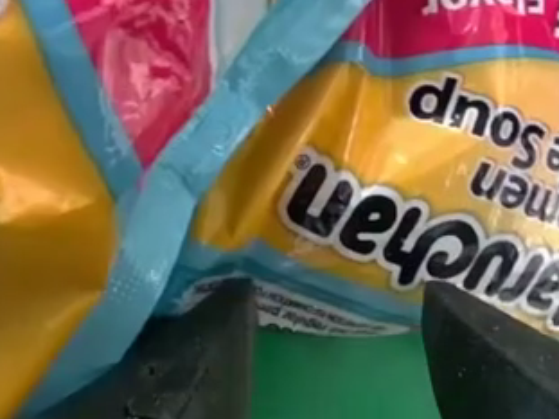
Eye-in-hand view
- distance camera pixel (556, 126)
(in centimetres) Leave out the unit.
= 10.2
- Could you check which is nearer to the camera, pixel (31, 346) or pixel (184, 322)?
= pixel (31, 346)
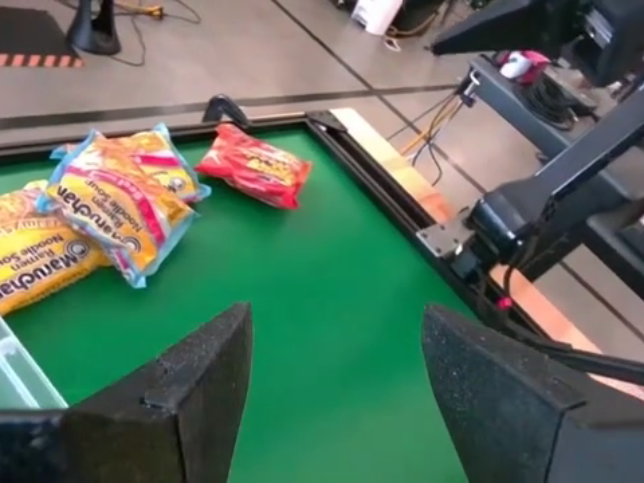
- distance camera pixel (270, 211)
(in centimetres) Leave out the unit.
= 59.2
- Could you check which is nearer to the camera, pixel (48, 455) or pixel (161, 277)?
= pixel (48, 455)
